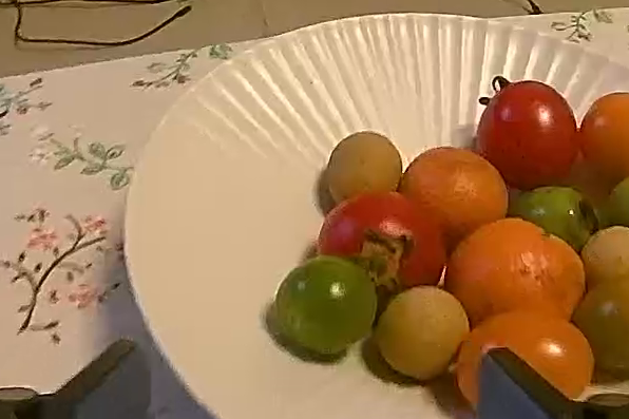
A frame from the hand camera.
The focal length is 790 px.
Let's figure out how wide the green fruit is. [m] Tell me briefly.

About 0.028 m.

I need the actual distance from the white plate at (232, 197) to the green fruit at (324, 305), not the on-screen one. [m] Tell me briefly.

Roughly 0.061 m.

